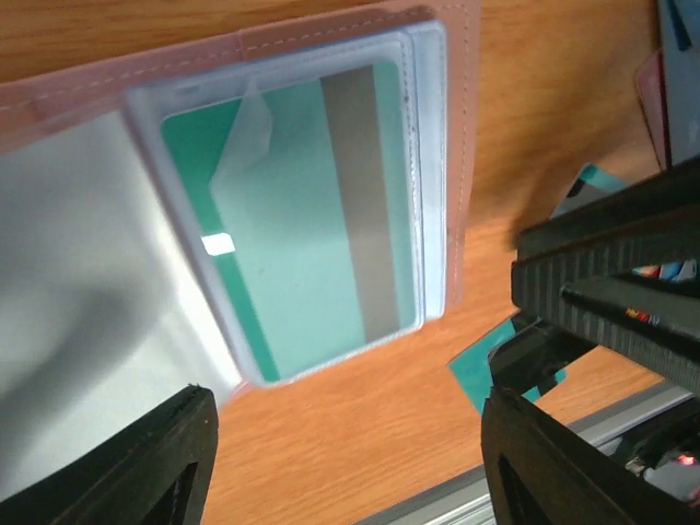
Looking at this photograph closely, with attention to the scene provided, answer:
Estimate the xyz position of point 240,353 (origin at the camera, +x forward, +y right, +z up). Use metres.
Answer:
(0.127, -0.032, -0.028)

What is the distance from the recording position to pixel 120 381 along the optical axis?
4.80 inches

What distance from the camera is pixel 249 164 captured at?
9.7cm

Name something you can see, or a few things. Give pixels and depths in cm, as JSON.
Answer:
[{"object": "teal card", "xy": [296, 230], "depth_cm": 11.1}]

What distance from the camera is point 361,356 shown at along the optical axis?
0.537 feet

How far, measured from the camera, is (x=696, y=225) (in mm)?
101

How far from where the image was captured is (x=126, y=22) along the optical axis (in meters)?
0.084

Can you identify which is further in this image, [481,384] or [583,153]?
[481,384]

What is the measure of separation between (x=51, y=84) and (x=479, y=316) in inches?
6.32

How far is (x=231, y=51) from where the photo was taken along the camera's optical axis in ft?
0.306

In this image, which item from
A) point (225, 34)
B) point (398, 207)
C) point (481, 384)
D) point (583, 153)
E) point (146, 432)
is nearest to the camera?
point (146, 432)

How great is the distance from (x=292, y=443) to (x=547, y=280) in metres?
0.118

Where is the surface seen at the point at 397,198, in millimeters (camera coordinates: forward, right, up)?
(119, 14, 17)

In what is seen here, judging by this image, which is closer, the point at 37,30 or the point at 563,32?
the point at 37,30

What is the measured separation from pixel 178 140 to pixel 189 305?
0.151 ft

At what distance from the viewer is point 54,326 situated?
106mm

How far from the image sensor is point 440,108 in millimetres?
110

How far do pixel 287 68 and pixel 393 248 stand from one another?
0.191ft
